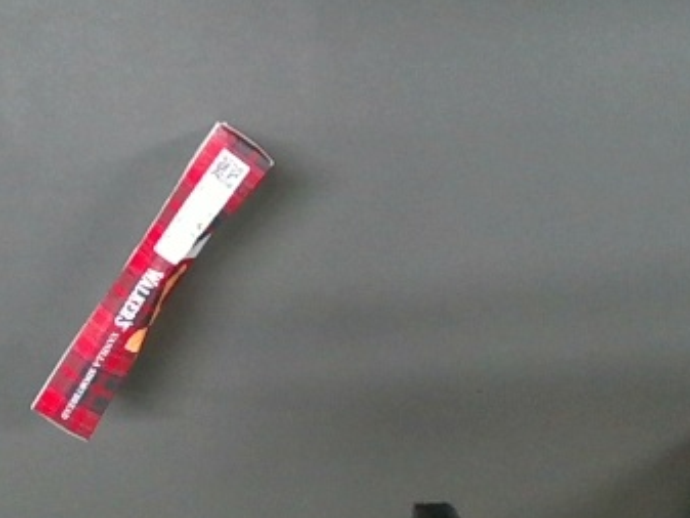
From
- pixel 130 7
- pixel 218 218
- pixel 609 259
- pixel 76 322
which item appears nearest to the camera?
pixel 218 218

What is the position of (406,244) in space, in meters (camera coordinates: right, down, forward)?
(0.041, -0.010, 0.573)

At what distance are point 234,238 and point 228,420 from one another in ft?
0.437

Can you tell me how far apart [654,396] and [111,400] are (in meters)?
0.394

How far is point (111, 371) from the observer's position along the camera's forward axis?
19.42 inches

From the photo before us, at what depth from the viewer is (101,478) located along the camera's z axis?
0.564 m

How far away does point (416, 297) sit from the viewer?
580 millimetres

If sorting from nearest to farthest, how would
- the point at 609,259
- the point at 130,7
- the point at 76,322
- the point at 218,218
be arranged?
the point at 218,218
the point at 130,7
the point at 76,322
the point at 609,259

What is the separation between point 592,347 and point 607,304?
3.3 centimetres

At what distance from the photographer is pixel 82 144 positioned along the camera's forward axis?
20.72 inches

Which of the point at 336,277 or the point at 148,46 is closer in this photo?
the point at 148,46

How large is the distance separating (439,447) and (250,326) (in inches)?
6.59

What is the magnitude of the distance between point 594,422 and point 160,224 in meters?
0.357

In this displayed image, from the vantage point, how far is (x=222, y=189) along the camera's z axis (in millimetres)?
467

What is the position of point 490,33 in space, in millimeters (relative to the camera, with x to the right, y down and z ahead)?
(97, -154, 559)

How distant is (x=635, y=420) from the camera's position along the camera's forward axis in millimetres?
620

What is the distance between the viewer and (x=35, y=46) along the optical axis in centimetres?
51.2

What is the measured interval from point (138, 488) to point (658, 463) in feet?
1.269

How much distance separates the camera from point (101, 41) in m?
0.518

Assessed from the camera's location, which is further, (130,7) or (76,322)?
(76,322)

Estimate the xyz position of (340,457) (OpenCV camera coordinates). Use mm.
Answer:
(-5, 147, 592)

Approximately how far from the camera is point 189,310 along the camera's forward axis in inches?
21.96
